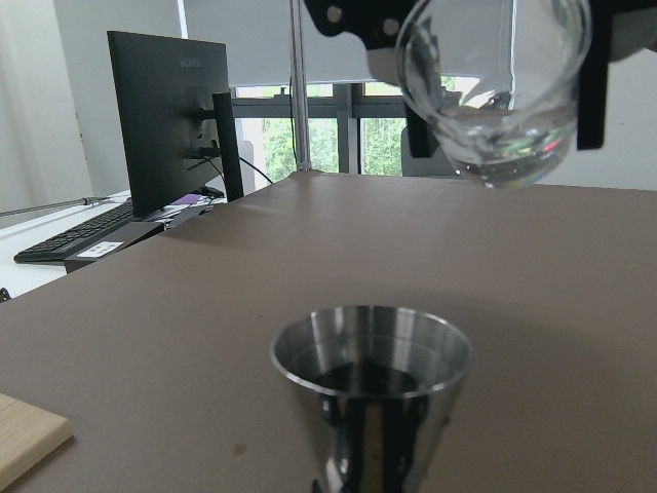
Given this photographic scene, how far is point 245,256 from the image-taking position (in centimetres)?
75.7

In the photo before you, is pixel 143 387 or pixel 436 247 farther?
pixel 436 247

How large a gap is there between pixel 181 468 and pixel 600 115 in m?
0.35

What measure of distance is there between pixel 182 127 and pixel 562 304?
79.7 cm

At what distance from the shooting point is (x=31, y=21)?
200.7cm

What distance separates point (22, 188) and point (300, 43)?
1815 millimetres

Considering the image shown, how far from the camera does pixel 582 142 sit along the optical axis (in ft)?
0.47

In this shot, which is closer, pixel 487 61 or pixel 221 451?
pixel 487 61

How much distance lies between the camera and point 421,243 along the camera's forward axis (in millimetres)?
780

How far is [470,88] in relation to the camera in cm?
12.7

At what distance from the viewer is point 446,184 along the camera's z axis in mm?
1155

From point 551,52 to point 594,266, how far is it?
25.02 inches

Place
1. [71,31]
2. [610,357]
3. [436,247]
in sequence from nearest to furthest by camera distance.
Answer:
[610,357] → [436,247] → [71,31]

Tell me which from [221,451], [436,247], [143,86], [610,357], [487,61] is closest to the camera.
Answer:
[487,61]

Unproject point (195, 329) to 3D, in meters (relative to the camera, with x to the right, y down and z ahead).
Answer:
(-0.153, 0.092, 0.547)

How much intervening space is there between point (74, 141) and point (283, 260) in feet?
6.06

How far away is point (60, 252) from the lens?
102.1cm

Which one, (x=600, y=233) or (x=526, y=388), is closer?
(x=526, y=388)

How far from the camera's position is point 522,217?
0.89m

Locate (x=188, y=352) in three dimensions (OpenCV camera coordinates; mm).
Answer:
(-148, 109, 501)

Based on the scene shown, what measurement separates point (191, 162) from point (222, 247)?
0.34 metres

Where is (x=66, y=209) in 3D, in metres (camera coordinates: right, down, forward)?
(-0.814, -0.124, 1.478)

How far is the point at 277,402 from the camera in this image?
0.42 meters
